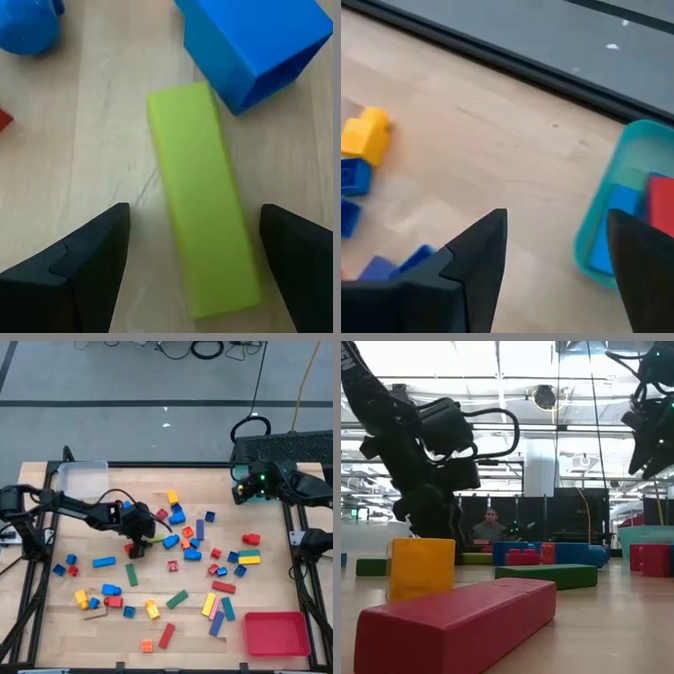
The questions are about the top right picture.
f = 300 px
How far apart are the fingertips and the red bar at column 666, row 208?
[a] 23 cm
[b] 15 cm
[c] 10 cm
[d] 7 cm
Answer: b
